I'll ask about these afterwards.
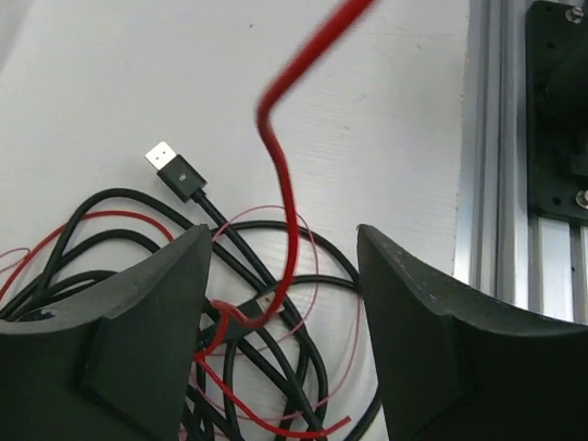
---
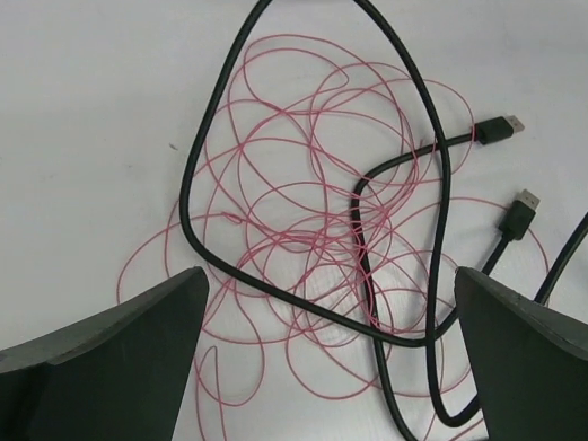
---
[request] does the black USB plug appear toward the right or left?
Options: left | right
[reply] right
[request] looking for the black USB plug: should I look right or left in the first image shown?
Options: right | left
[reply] left
